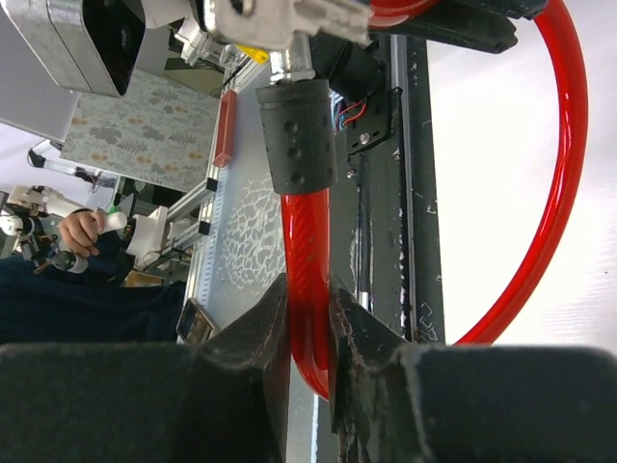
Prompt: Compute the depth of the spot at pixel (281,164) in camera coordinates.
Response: From where the picture was taken, the spot at pixel (281,164) is about 9.2 cm away.

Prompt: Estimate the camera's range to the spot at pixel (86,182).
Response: In camera coordinates, the spot at pixel (86,182) has a depth of 308.2 cm.

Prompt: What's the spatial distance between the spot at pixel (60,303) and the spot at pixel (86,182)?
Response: Measured in 3D, the distance from the spot at pixel (60,303) to the spot at pixel (86,182) is 254.7 cm.

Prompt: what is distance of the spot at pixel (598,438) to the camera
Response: The spot at pixel (598,438) has a depth from the camera of 3.0 cm.

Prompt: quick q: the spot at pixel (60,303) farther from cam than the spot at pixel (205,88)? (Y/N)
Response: N.

